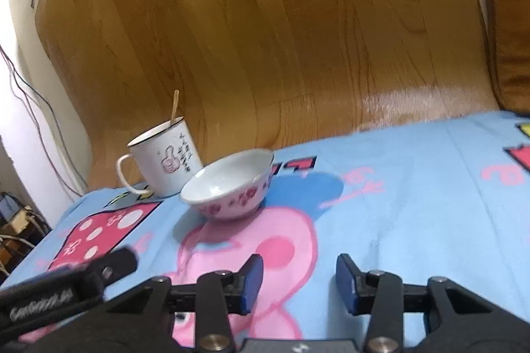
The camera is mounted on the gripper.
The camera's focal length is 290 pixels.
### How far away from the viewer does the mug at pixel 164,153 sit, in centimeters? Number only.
33.5

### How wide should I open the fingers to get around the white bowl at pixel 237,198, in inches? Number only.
2.8

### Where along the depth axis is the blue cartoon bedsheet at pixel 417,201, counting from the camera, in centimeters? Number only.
19.9

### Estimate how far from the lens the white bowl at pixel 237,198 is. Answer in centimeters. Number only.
22.1

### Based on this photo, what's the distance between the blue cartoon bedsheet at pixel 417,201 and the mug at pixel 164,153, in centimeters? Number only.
29.8

